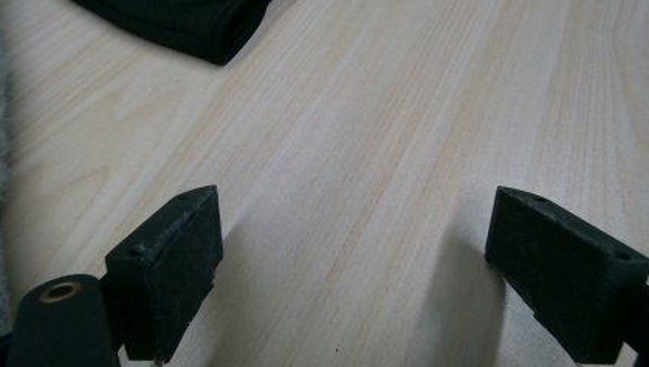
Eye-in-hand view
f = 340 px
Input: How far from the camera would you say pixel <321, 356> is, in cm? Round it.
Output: 9 centimeters
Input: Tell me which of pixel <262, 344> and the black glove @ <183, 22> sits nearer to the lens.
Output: pixel <262, 344>
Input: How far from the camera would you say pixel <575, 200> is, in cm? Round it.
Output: 11 centimeters
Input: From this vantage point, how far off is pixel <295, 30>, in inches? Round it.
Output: 6 inches
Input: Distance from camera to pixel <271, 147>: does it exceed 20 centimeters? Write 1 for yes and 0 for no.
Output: 0
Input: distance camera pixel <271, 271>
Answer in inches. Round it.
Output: 4 inches
